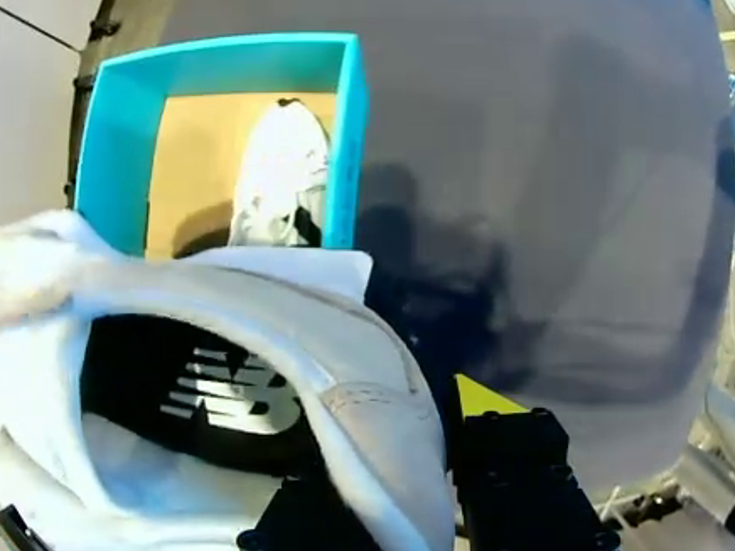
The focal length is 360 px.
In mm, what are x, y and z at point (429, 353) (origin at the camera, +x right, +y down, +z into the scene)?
(73, 96, 428)

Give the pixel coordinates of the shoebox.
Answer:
(112, 115)

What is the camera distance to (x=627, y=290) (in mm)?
398

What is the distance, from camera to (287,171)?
1.059ft

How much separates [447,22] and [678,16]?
0.457 m

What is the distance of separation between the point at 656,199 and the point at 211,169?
605mm

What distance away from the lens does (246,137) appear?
1.292 ft

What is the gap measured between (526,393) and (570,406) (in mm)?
82

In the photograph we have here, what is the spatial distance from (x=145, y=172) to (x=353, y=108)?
1.005 feet

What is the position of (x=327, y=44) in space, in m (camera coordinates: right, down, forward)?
(-0.041, -0.189, 0.252)

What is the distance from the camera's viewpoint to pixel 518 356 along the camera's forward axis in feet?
1.385

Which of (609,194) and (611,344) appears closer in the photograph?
(609,194)

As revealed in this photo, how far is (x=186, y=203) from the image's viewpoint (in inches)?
16.18

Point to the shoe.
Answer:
(231, 336)

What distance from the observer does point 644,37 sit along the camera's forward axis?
331mm

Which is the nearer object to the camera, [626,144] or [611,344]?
[626,144]

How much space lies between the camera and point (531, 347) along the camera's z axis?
419 millimetres

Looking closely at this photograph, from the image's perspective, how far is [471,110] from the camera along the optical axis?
378 mm
